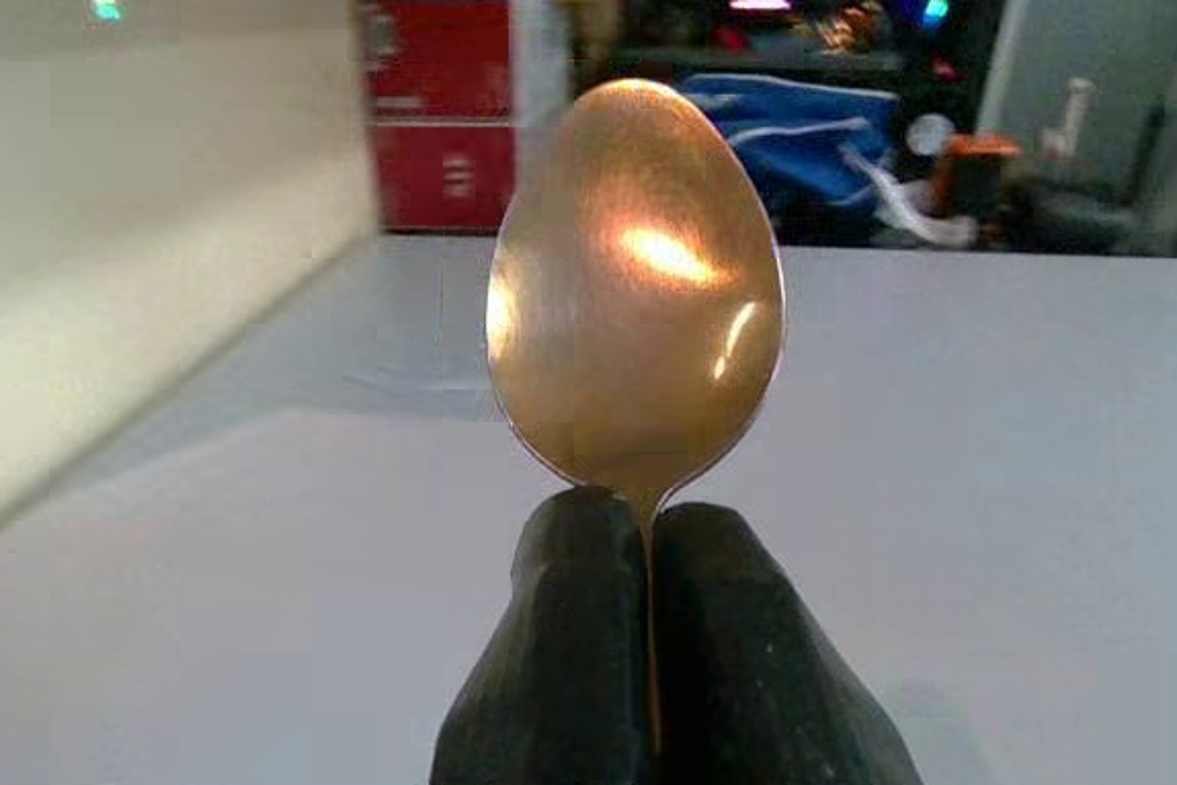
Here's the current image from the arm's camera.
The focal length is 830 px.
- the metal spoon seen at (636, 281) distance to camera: 115mm
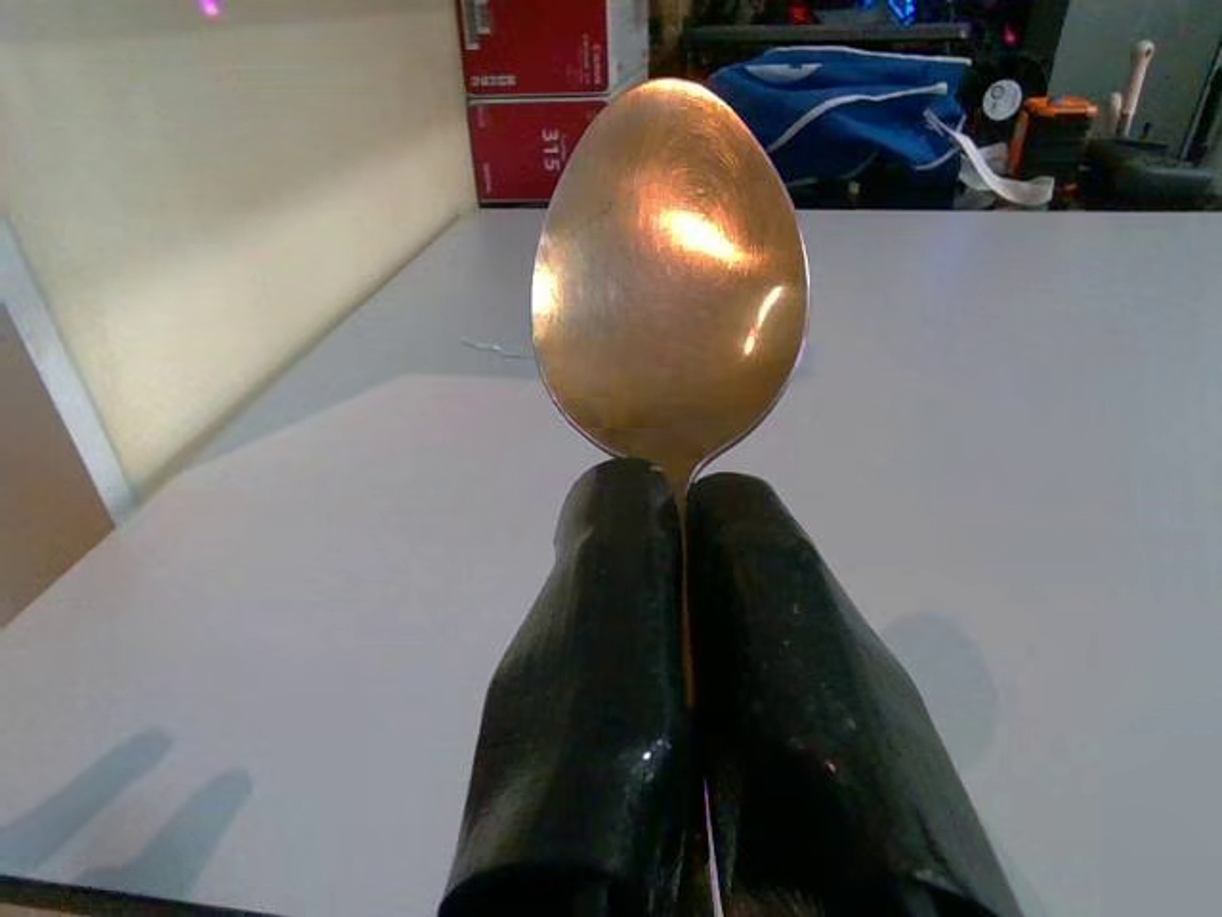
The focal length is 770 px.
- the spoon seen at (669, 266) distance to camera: 117mm
